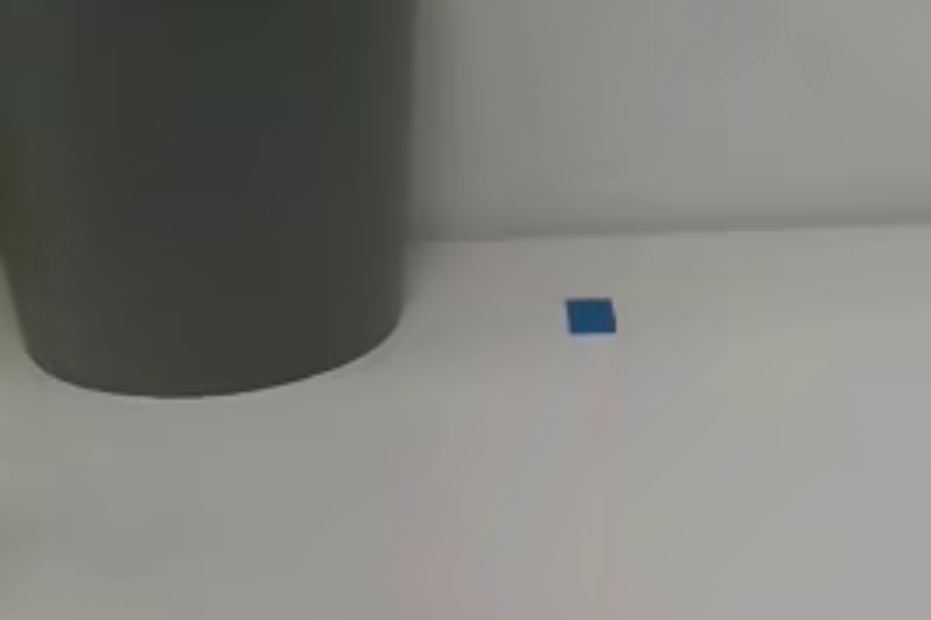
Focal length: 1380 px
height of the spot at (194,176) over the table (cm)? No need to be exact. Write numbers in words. Eight centimetres
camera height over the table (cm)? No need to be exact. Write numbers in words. Twenty-one centimetres
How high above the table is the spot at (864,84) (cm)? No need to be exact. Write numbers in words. Seven centimetres
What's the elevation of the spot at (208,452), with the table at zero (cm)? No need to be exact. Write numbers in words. Zero centimetres
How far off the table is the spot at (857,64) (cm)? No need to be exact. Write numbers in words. Seven centimetres
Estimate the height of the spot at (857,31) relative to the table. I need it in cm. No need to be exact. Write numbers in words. Nine centimetres
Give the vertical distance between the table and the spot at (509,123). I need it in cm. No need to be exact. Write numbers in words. Five centimetres
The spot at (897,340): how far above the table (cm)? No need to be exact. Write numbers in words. Zero centimetres
